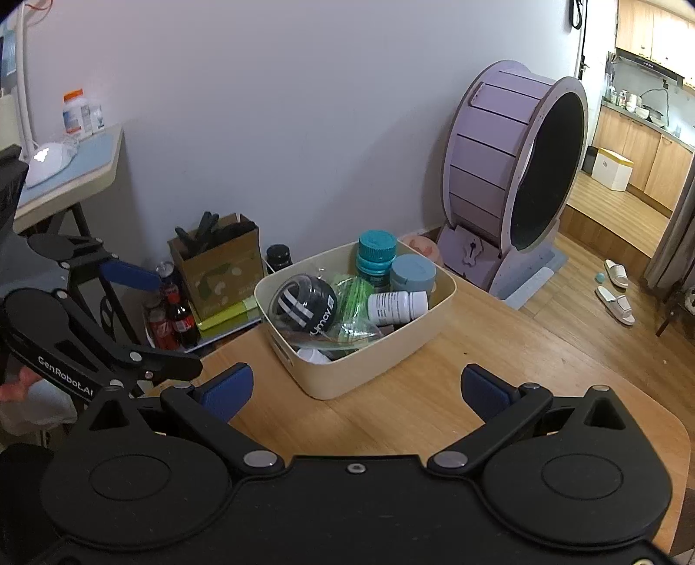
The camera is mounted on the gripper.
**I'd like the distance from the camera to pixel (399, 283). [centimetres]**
Somewhere near 33.7 centimetres.

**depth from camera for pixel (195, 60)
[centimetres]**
That's 51.6 centimetres.

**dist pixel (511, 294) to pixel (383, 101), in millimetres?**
About 899 millimetres.

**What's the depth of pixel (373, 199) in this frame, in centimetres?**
Close to 110.9 centimetres.

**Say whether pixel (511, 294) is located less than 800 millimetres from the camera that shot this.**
No.

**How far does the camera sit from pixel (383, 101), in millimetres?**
Roughly 884 millimetres from the viewpoint.

